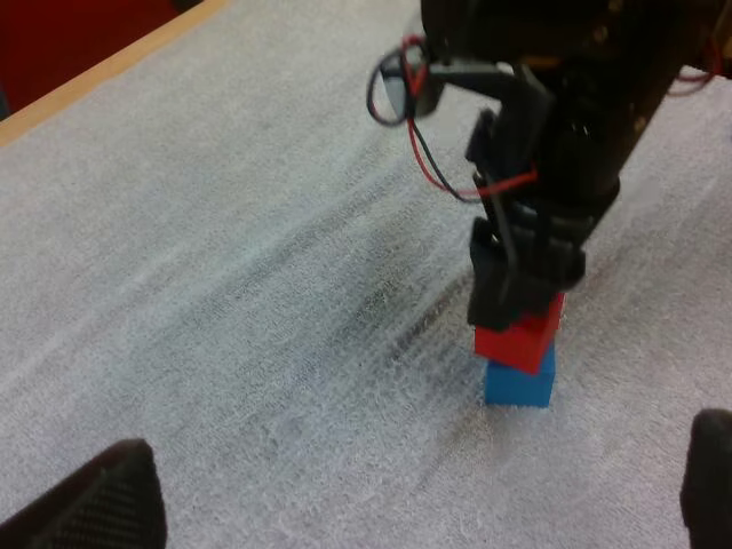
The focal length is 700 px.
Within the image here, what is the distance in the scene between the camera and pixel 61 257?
549mm

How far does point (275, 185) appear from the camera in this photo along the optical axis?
58.5 cm

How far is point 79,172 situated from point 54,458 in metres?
0.281

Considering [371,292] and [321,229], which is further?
[321,229]

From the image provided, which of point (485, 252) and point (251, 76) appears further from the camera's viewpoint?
point (251, 76)

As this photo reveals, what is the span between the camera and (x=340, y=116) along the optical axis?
0.639m

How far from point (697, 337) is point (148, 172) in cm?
45.5

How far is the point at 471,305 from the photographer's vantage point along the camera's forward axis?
0.358 meters

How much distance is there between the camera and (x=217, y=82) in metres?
0.689

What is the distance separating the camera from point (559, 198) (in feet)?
1.024

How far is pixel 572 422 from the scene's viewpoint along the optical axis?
424 millimetres

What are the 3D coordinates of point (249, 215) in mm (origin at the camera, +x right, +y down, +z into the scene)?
(-105, -58, 563)

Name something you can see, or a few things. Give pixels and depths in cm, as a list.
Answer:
- blue cube (520,383): 41.5 cm

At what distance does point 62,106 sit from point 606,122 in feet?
1.894

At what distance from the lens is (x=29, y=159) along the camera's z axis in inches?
24.91

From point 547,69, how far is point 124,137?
477 mm

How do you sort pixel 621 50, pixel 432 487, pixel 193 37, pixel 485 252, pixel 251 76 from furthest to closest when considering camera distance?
pixel 193 37 → pixel 251 76 → pixel 432 487 → pixel 485 252 → pixel 621 50

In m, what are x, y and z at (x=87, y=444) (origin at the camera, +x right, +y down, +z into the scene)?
(-0.183, 0.099, 0.440)
